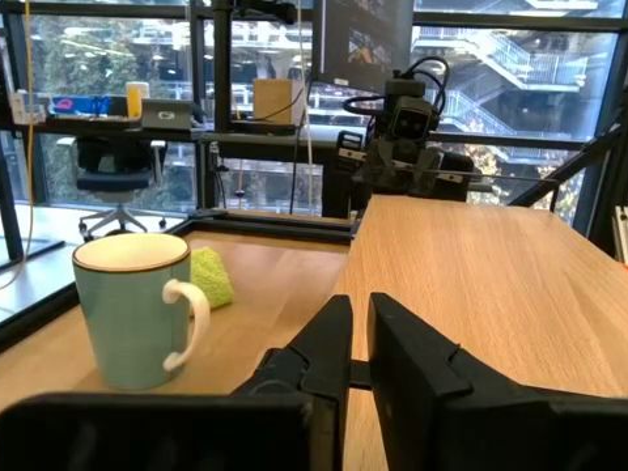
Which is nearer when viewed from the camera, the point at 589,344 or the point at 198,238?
the point at 589,344

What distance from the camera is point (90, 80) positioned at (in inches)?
133.22

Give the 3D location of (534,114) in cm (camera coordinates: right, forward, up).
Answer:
(160.5, 304.1, 87.9)

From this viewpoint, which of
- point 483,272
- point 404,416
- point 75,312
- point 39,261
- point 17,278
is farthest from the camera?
point 39,261

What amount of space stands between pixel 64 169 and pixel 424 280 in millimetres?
3882

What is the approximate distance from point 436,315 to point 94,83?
12.615ft

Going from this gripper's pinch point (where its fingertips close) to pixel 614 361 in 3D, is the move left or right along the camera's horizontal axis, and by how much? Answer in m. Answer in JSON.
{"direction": "right", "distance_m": 0.139}

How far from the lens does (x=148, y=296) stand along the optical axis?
0.344m

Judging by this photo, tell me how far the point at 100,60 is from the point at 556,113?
3.498 metres

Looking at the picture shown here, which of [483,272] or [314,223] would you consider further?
[314,223]

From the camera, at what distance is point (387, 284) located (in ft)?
0.900

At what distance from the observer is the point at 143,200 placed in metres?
3.451

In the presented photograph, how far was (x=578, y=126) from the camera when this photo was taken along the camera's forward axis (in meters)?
3.052

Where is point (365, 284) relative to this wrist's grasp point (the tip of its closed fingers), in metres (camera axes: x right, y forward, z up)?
(0.021, 0.162, -0.011)

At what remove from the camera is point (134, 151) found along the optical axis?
9.889 ft

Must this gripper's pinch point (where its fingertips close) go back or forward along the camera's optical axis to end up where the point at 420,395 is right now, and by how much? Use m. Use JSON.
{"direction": "back", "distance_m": 0.045}

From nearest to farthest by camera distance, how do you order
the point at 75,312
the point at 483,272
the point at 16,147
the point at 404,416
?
1. the point at 404,416
2. the point at 483,272
3. the point at 75,312
4. the point at 16,147

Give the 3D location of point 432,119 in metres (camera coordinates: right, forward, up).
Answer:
(0.156, 0.554, 0.152)

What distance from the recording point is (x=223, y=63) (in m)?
1.144

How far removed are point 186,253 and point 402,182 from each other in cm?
30.5

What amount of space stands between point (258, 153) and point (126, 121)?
3.267 feet

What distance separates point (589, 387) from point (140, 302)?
12.13 inches

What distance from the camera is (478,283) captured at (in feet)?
0.952

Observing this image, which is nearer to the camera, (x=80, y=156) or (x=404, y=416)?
(x=404, y=416)

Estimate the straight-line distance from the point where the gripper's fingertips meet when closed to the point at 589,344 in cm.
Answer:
17.9

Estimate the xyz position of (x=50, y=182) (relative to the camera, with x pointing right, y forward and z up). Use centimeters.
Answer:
(-217.9, 352.0, 43.7)

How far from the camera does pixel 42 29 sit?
10.780ft
